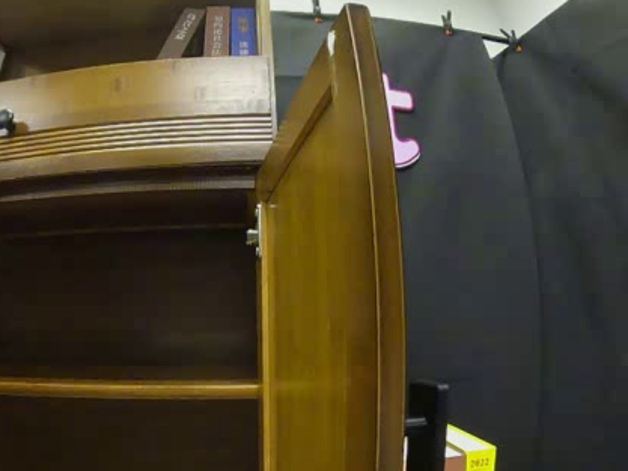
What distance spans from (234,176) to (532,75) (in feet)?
3.57

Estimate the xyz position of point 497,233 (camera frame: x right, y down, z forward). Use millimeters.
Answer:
(447, -18, 1116)

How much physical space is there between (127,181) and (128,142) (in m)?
0.05

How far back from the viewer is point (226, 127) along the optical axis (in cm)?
48.6

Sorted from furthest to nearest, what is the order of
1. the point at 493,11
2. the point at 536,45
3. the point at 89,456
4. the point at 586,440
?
the point at 493,11, the point at 536,45, the point at 586,440, the point at 89,456

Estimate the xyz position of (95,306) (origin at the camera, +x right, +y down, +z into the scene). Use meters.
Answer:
(-0.382, 0.133, 0.776)

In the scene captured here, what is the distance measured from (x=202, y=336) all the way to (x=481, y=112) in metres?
0.97

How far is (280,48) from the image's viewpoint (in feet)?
3.96

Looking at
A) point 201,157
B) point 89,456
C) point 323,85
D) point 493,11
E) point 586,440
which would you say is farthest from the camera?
point 493,11

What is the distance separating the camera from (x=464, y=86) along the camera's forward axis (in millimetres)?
1236

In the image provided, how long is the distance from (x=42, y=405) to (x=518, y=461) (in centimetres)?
106.8

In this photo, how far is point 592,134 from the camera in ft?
3.31

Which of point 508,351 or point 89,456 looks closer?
point 89,456

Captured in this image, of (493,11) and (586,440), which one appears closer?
(586,440)

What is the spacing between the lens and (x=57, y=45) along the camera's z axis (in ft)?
3.14

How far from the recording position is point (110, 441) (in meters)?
0.72

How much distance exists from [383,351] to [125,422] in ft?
2.42

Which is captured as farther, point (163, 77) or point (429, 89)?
point (429, 89)

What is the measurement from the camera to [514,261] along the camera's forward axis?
1.10m

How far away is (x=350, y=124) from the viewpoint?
20.8 cm

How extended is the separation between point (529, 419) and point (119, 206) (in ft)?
3.37

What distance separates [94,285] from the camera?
78.5 centimetres

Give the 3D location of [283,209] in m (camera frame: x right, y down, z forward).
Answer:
(-0.022, -0.022, 0.367)
